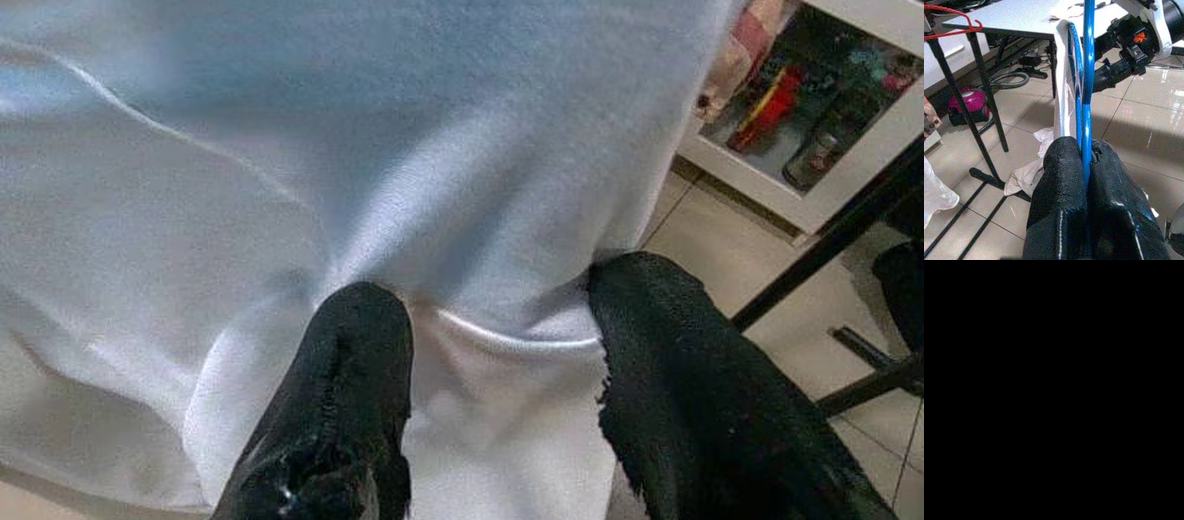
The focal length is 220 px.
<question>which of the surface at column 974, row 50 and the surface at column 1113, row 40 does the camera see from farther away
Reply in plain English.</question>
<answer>For the surface at column 974, row 50 versus the surface at column 1113, row 40, the deeper object is the surface at column 974, row 50.</answer>
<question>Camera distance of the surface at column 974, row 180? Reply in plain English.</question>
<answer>Seen from the camera, the surface at column 974, row 180 lies at a depth of 1062 mm.</answer>
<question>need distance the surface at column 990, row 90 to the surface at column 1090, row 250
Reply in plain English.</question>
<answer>Going straight from the surface at column 990, row 90 to the surface at column 1090, row 250 covers 944 mm.</answer>
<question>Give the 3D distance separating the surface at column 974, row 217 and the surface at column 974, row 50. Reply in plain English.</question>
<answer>Between the surface at column 974, row 217 and the surface at column 974, row 50, the distance is 677 mm.</answer>
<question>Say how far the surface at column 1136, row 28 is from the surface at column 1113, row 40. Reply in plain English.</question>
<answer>The estimated distance from the surface at column 1113, row 40 to the surface at column 1136, row 28 is 28 mm.</answer>
